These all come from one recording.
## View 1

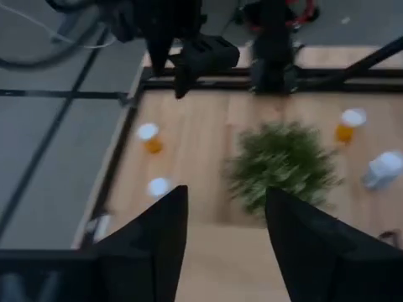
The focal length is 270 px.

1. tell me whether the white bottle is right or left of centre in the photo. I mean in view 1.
right
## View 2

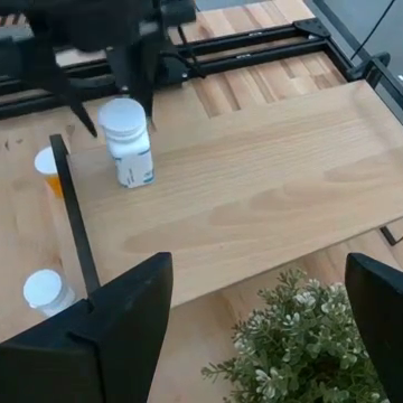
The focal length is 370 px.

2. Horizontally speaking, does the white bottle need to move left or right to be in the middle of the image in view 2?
right
